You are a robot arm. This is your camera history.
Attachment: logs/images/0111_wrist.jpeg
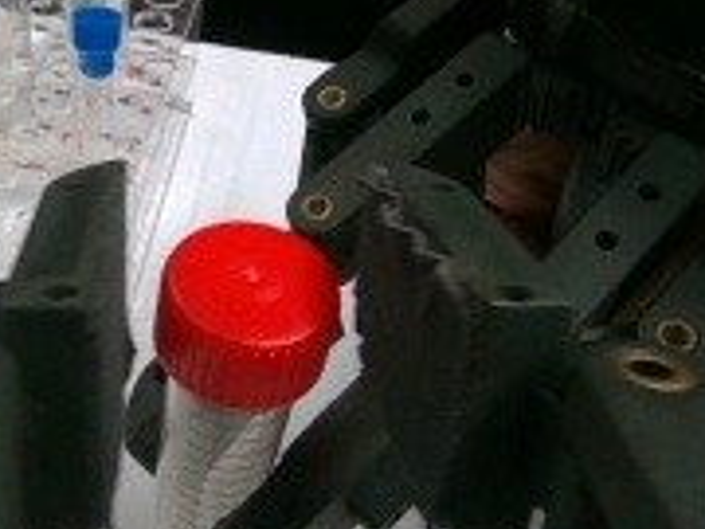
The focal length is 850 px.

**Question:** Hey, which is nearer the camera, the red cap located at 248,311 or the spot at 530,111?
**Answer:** the red cap located at 248,311

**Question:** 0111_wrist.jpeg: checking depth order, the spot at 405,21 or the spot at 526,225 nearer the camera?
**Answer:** the spot at 405,21

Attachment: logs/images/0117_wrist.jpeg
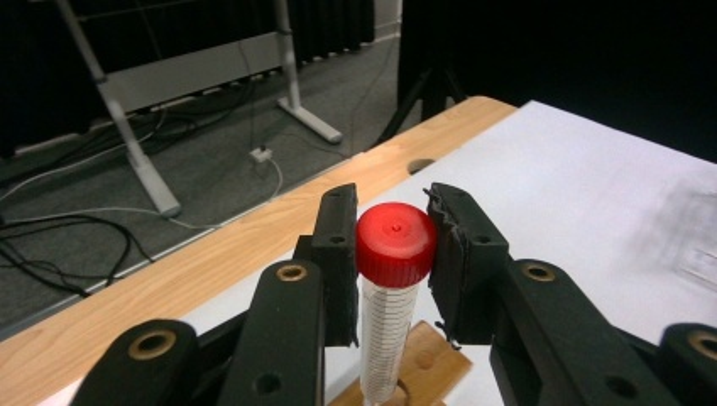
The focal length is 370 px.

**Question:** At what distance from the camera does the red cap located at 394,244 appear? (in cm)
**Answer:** 8.4 cm

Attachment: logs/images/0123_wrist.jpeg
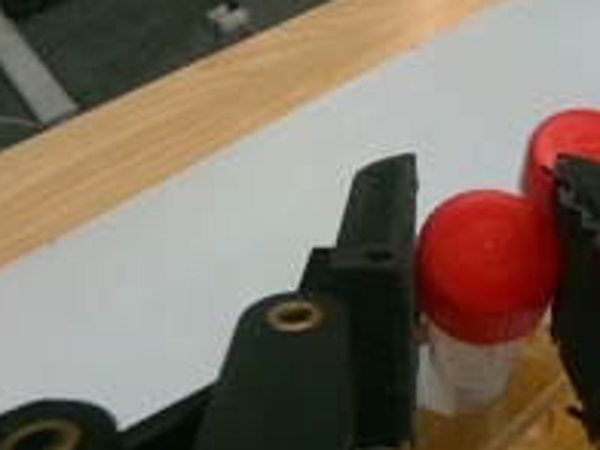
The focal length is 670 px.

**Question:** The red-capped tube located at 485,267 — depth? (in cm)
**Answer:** 8.2 cm

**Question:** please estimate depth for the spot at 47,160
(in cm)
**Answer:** 35.5 cm

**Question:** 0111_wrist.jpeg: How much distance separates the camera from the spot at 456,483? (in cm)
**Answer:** 8.1 cm

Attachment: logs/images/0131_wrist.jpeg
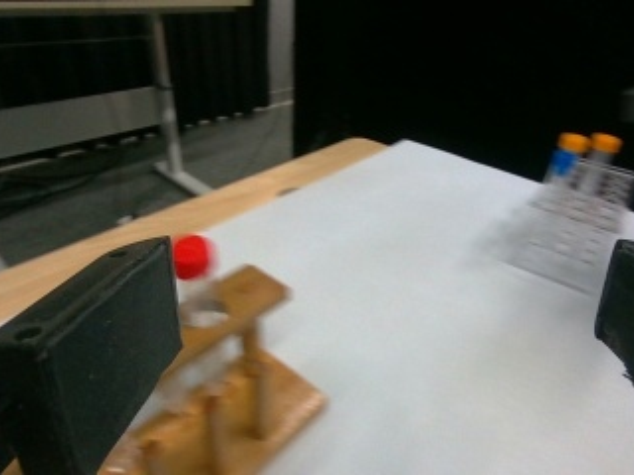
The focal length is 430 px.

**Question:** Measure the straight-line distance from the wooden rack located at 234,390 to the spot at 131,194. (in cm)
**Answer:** 170.1 cm

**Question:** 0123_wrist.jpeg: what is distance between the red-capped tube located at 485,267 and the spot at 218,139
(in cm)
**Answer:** 28.1 cm

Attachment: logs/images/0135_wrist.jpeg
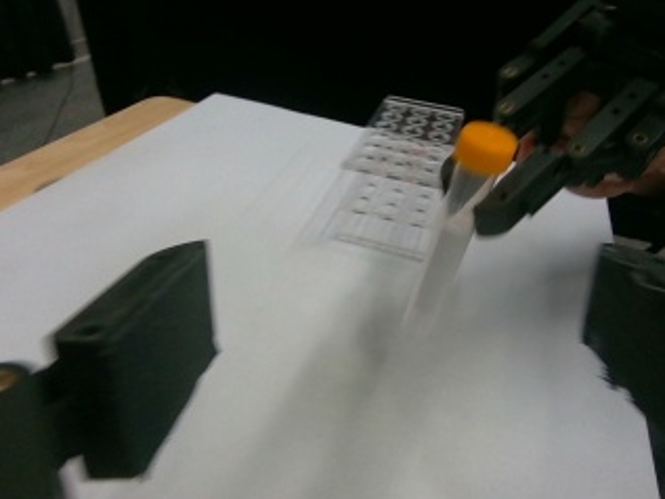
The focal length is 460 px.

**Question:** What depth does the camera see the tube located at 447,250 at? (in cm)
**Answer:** 19.2 cm

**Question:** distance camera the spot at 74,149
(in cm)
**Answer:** 51.6 cm

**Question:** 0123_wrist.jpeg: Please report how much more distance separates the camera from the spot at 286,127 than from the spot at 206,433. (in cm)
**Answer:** 26.2 cm

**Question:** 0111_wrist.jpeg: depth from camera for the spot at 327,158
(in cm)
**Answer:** 15.4 cm

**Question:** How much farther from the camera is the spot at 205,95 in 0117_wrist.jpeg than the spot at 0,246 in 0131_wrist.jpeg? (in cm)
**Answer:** 56.6 cm

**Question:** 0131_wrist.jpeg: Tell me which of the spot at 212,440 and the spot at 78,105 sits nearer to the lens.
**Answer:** the spot at 212,440

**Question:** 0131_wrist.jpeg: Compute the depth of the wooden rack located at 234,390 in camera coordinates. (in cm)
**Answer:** 27.3 cm

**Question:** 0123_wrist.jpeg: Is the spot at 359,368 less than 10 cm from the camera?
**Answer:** yes

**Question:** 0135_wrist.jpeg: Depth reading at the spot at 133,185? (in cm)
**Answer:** 43.1 cm

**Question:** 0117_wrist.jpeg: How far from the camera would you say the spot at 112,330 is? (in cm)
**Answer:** 31.9 cm

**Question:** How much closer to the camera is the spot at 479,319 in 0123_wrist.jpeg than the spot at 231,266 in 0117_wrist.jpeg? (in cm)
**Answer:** 29.0 cm

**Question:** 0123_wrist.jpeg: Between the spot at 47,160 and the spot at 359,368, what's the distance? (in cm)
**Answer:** 30.8 cm

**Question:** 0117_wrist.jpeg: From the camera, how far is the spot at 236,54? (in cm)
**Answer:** 155.2 cm

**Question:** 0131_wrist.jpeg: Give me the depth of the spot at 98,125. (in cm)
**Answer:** 164.4 cm

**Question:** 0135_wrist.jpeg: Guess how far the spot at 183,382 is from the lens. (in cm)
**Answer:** 8.5 cm

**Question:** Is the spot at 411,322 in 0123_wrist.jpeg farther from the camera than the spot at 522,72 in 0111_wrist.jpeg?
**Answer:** no

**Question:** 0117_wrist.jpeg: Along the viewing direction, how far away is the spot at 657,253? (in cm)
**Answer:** 35.1 cm

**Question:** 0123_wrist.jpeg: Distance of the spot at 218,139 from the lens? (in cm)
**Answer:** 35.1 cm

